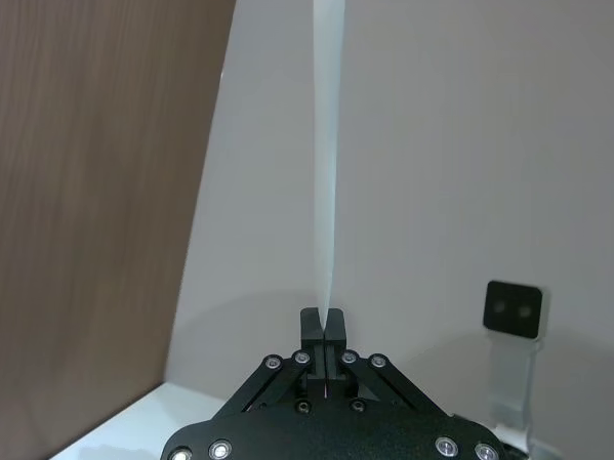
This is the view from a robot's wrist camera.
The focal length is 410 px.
How much more distant than point (423, 381) is point (233, 309), in cm? Reply in plain English. Answer: Roughly 10.3 cm.
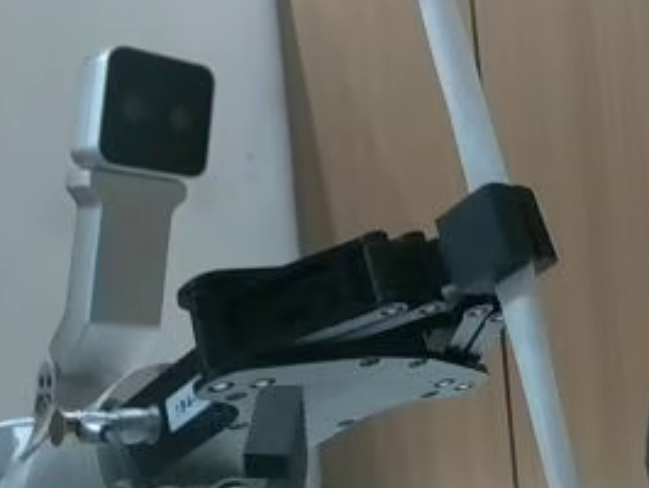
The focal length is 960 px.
How much more distant than point (613, 459) is point (179, 40), in cm? Reply in plain English. Answer: Roughly 36.9 cm.
